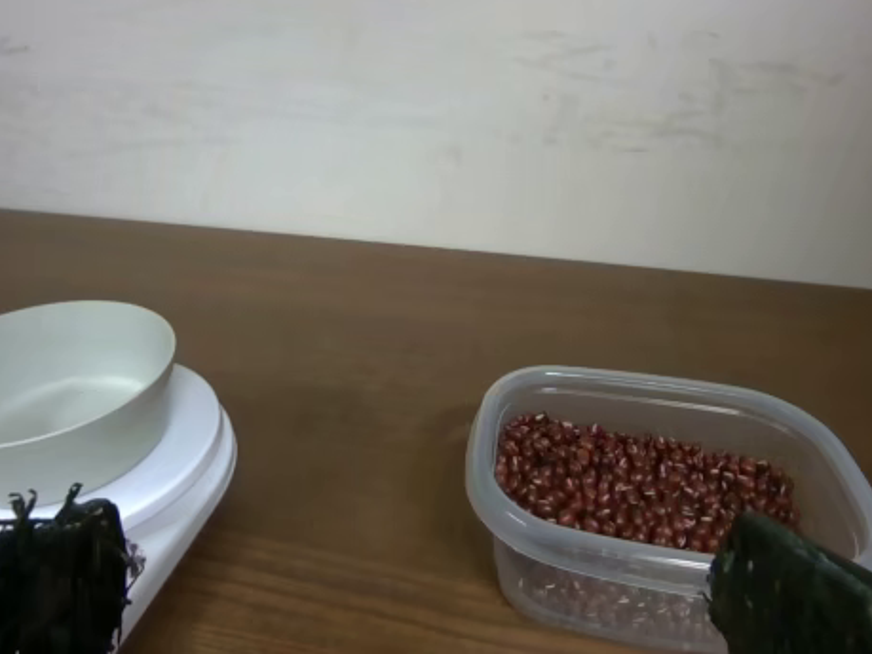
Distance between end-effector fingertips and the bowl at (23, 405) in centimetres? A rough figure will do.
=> 31 cm.
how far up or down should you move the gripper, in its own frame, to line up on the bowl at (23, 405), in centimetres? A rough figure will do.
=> Down by 11 cm.
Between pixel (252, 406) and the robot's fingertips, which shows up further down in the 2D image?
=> The robot's fingertips.
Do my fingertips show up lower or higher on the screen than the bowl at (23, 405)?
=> Lower.
